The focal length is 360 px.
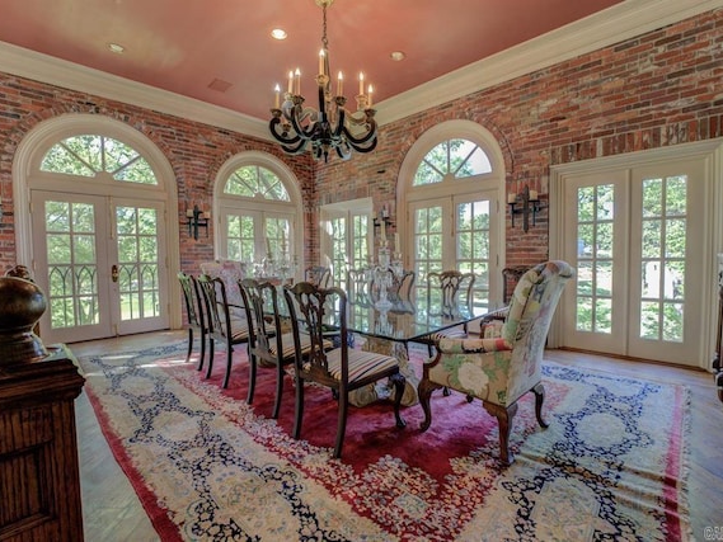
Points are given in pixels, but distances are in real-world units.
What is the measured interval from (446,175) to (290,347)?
3.31m

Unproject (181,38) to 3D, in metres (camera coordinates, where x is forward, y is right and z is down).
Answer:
(3.67, -1.77, -2.30)

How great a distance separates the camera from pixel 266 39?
3.64 meters

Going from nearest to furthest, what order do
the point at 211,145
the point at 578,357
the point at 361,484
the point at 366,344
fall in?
the point at 361,484
the point at 366,344
the point at 578,357
the point at 211,145

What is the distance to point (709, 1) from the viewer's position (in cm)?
288

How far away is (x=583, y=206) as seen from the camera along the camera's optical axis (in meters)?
3.69

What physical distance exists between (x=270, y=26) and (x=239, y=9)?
300mm

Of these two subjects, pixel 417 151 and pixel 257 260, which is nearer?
pixel 417 151

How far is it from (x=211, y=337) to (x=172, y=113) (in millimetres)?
3515

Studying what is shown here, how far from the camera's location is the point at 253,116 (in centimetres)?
568

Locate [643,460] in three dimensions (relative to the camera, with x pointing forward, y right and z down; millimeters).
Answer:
(1856, 1497, 1003)

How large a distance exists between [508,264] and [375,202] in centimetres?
228

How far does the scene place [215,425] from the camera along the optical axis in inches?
94.7

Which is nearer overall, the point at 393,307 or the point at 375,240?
the point at 393,307

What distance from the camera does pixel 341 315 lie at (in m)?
1.96

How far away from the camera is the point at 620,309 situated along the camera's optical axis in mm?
3532

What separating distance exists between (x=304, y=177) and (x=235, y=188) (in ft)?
4.22

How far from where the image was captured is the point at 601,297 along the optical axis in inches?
144

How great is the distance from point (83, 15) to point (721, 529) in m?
5.51

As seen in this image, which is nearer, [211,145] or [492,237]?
[492,237]

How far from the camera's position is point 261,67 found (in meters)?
4.19

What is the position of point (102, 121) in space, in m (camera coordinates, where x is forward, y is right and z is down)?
(4.62, -3.17, -1.84)

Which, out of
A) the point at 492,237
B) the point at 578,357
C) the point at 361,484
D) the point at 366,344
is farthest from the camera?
the point at 492,237
